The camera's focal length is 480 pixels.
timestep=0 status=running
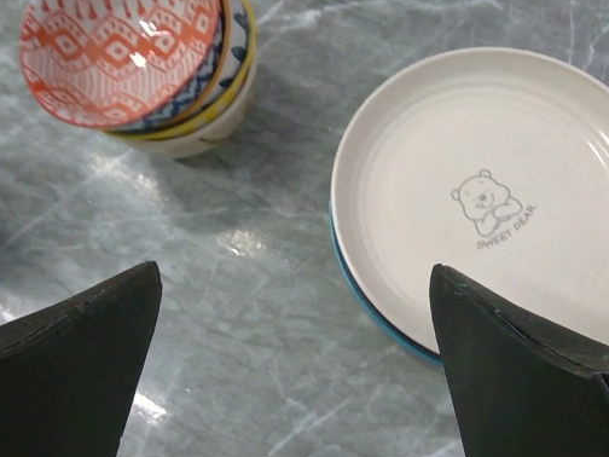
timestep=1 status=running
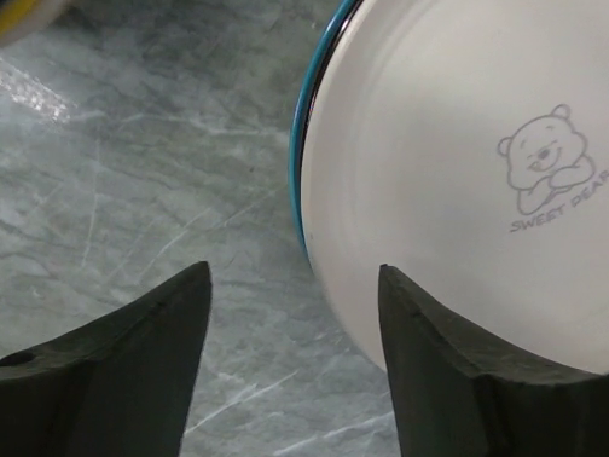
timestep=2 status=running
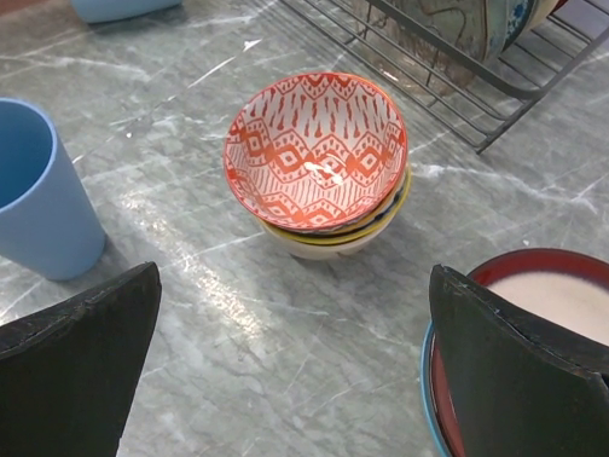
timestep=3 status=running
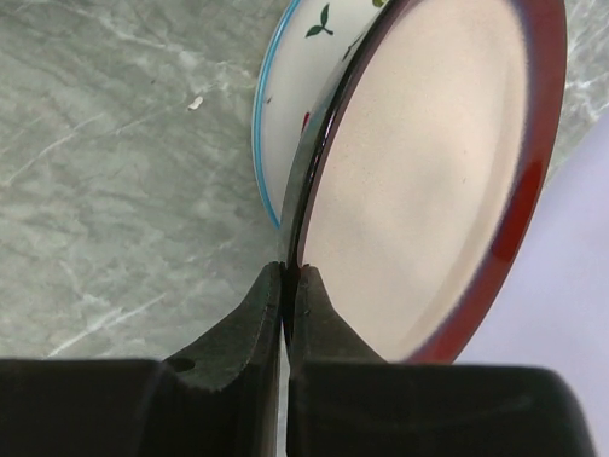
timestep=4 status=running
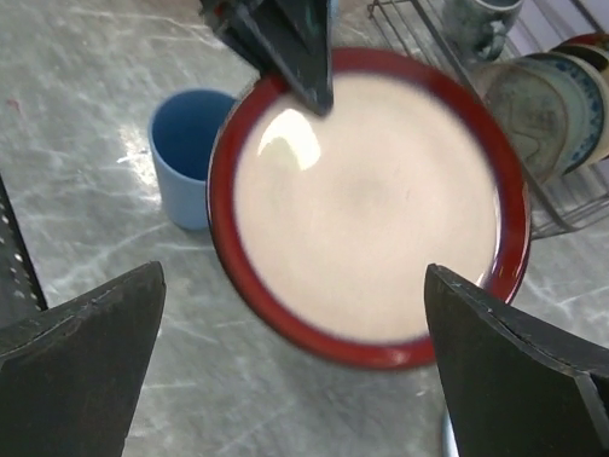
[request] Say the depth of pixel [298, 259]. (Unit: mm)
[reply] 282 mm
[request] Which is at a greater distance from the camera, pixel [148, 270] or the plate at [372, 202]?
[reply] the plate at [372, 202]
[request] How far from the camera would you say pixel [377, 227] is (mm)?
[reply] 301 mm
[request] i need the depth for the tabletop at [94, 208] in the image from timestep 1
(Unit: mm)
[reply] 198 mm
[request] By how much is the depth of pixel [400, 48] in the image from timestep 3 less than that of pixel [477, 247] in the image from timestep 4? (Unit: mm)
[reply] 145 mm
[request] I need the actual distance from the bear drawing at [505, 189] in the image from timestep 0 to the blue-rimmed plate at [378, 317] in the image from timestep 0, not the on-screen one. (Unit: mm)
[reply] 115 mm
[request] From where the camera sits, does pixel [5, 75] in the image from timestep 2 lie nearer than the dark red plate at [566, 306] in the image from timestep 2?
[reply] no
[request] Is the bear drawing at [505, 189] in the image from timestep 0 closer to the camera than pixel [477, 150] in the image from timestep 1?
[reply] no
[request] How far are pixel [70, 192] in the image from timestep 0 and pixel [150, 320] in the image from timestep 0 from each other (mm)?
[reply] 247 mm
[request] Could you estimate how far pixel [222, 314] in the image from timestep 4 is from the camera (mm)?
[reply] 450 mm
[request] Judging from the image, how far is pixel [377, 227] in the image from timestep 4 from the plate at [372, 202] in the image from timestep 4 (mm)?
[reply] 17 mm
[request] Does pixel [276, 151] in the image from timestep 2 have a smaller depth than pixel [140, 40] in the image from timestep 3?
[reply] no
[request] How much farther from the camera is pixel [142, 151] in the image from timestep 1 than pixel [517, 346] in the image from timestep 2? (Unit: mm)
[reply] 105 mm
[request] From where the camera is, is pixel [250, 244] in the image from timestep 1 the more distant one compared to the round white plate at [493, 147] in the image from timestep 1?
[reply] yes
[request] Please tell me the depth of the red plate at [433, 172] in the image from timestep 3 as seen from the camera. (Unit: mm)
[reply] 203 mm
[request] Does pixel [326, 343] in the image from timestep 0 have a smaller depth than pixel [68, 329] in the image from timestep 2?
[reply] no
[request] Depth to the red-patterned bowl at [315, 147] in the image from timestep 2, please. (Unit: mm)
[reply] 353 mm
